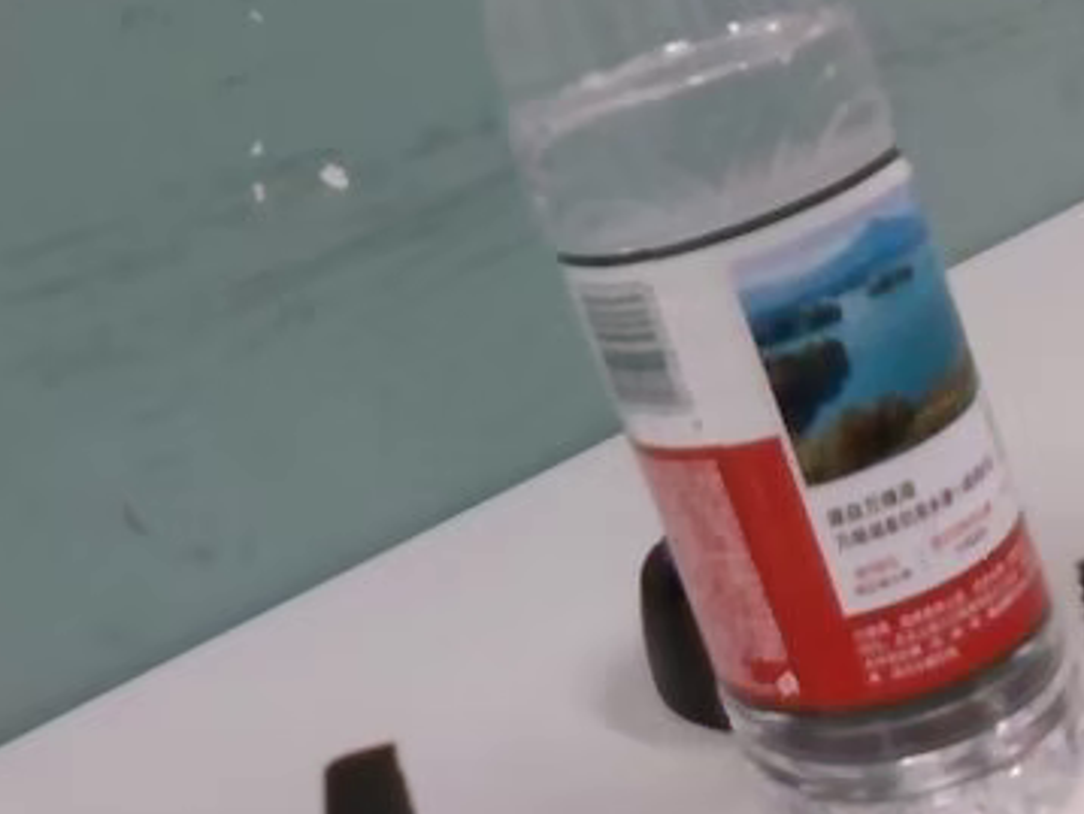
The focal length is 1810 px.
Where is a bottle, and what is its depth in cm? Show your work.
Location: (700, 128)
Edges: (578, 305), (910, 180)
Size in the image = √((910 - 578)² + (305 - 180)²) = 355 px
Physical size ≈ 5.9 cm
Depth = focal length · physical size / size in the image = 1810 · 5.9 / 355 = 30.1 cm
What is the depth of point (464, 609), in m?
0.540
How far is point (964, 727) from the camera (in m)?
0.319
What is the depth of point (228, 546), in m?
0.599
